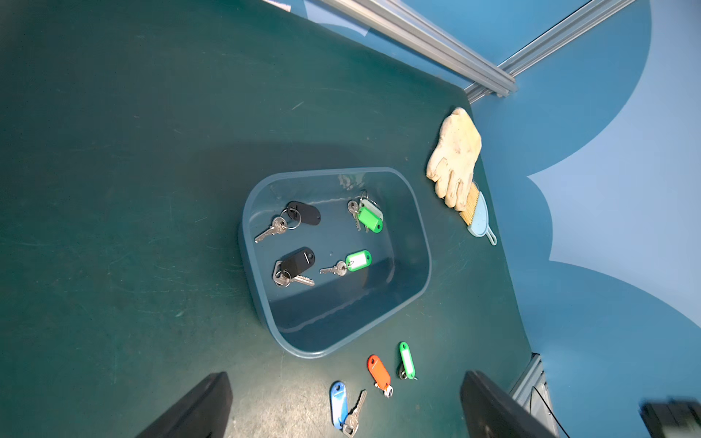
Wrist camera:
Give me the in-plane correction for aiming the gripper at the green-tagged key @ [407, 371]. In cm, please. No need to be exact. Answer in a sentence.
For a straight-on approach to the green-tagged key @ [407, 371], shift the end effector 9cm to the right and 25cm down.
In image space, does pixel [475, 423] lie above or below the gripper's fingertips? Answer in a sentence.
In the frame, pixel [475, 423] is below the gripper's fingertips.
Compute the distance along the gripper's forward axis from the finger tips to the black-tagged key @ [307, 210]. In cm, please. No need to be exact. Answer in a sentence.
Counting only the direction the gripper points, the black-tagged key @ [307, 210] is ahead of the jaw tips by 22cm.
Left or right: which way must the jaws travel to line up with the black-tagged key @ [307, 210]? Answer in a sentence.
To reach the black-tagged key @ [307, 210], the hand has to go left.
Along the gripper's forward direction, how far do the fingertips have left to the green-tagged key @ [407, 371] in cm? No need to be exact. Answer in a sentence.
The remaining forward travel before the fingers are even with the green-tagged key @ [407, 371] is 17cm.
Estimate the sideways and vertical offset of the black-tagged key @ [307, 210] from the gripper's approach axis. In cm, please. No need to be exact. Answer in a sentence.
The sideways and vertical offset from the gripper's axis to the black-tagged key @ [307, 210] is 5cm to the left and 3cm down.
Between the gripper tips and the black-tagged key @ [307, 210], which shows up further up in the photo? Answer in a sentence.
The black-tagged key @ [307, 210] is further up in the photo.
